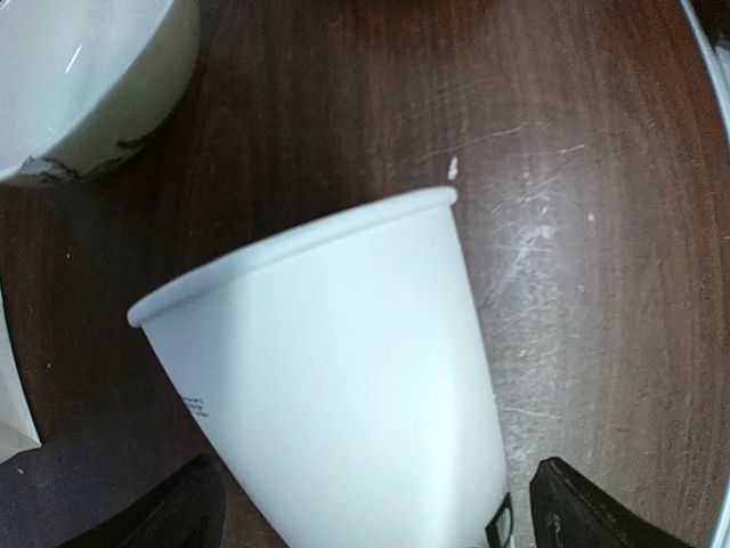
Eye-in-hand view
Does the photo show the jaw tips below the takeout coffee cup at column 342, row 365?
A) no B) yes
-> B)
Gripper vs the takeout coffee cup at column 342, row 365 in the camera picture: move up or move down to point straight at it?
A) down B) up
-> B)
